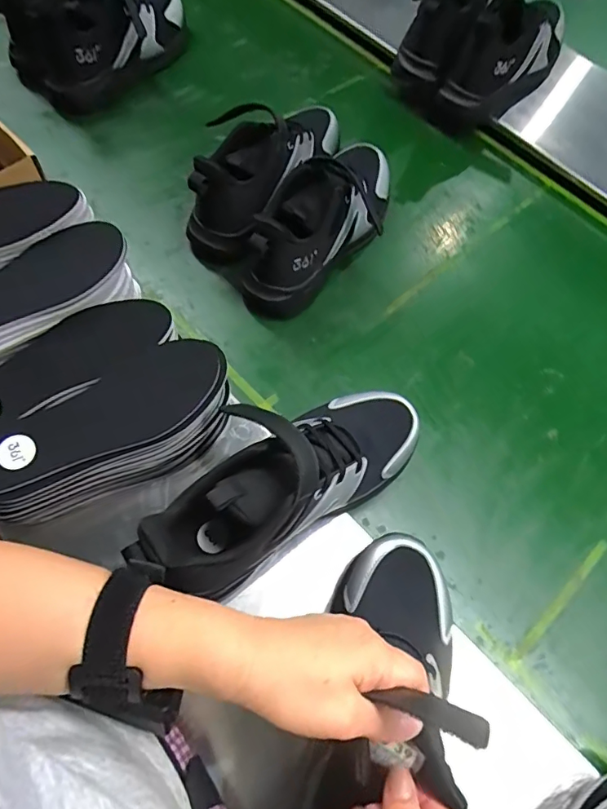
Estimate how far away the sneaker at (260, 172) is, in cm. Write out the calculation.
Edges: (328, 108), (196, 257)
Real size across the view ≈ 24.7 cm
Size in pixels = √((328 - 196)² + (257 - 108)²) = 199 px
Focal length ≈ 480 px
Depth = focal length · real size / size in pixels = 480 · 24.7 / 199 = 59.6 cm
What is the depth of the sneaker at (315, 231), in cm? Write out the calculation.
Edges: (242, 296), (384, 153)
Real size across the view ≈ 23.3 cm
Size in pixels = √((384 - 242)² + (296 - 153)²) = 202 px
Depth = focal length · real size / size in pixels = 480 · 23.3 / 202 = 55.4 cm
